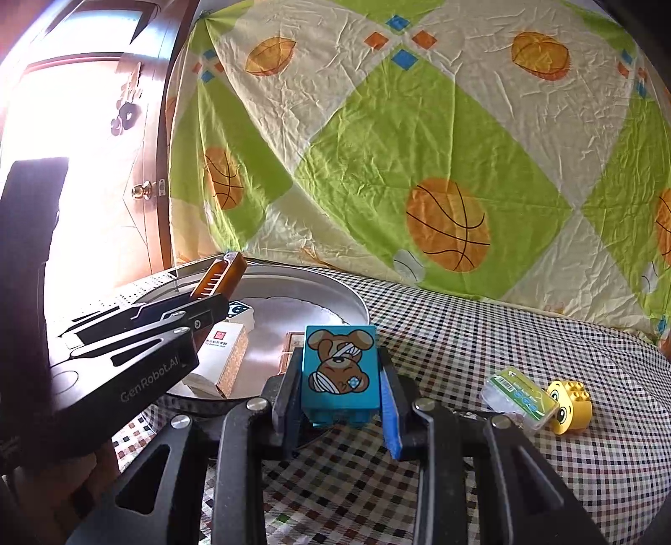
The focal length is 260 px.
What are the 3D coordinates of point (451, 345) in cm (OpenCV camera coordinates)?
(14.8, 7.4, 30.8)

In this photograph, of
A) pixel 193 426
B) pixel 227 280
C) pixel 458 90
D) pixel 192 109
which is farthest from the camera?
pixel 192 109

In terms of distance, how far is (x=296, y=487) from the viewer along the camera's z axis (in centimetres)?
13.5

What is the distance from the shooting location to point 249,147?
0.504m

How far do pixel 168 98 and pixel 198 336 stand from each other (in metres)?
0.839

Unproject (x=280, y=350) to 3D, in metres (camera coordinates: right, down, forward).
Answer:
(-0.065, 0.069, 0.277)

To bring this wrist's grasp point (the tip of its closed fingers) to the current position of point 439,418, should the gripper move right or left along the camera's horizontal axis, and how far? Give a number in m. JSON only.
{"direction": "right", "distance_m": 0.030}

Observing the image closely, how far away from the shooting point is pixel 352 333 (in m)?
0.112

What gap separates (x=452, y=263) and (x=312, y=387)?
0.403 meters

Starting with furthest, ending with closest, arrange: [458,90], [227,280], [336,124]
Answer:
[336,124], [458,90], [227,280]

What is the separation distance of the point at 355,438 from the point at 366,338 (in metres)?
0.119

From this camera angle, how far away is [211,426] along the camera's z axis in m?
0.068

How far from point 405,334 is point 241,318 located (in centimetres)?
21.0

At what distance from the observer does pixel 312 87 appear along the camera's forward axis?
1.277 ft

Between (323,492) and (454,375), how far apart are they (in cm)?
18.7

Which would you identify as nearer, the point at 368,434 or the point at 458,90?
the point at 368,434

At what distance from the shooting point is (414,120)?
351 mm

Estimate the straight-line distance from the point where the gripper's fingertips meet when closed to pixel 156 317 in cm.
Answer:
12.4

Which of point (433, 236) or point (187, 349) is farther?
point (433, 236)

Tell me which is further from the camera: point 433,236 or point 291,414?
point 433,236

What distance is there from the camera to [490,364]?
267 mm

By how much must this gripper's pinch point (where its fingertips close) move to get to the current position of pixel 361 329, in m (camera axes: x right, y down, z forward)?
(0.009, -0.018, -0.016)

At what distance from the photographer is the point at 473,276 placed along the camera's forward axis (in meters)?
0.420

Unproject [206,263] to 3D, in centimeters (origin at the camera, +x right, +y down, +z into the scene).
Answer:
(-31.3, -5.9, 55.5)

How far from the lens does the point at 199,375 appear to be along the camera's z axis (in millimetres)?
186

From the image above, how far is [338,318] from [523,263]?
337mm

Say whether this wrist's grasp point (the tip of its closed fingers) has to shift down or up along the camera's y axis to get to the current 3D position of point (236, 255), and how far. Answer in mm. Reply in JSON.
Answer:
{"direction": "up", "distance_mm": 63}
